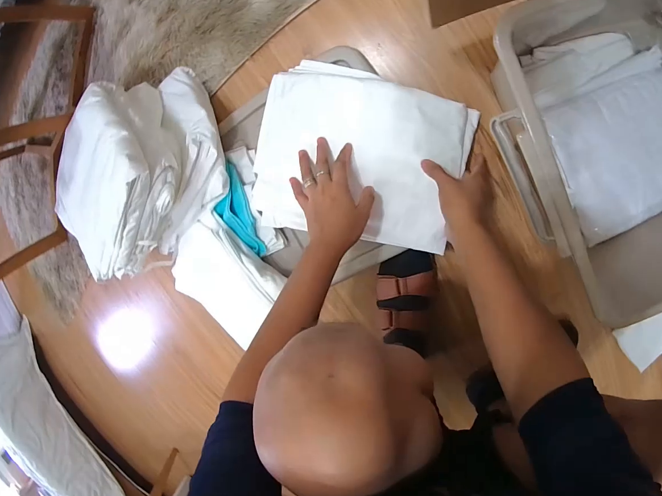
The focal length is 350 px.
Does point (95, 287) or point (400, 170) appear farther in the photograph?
point (95, 287)

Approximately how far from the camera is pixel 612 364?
49.5 centimetres

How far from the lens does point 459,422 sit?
47.9 centimetres

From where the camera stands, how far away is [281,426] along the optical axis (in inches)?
7.80

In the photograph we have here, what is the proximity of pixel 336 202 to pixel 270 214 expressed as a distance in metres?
0.137

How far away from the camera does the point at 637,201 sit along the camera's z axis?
0.335 metres

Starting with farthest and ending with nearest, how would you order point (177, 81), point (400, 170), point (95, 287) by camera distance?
point (95, 287) → point (177, 81) → point (400, 170)

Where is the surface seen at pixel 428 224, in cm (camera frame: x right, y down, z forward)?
(13.2, -3.3, 46.4)

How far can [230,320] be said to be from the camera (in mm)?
723

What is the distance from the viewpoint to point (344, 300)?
62.5 cm

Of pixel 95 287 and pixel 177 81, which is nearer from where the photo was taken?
pixel 177 81

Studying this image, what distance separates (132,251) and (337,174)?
0.360 m

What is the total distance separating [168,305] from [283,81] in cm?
59.4

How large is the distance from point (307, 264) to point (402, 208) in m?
0.159

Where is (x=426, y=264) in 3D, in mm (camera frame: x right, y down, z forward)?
(149, 25, 535)

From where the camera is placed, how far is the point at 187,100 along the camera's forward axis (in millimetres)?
504

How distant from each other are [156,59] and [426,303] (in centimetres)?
68.2

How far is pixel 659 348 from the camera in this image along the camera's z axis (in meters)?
0.438

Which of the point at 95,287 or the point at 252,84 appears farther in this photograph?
the point at 95,287

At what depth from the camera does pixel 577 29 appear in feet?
1.060

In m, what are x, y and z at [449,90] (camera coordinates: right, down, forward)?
(0.162, -0.234, 0.453)

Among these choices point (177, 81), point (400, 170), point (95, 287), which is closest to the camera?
point (400, 170)

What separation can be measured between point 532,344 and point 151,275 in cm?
79.3
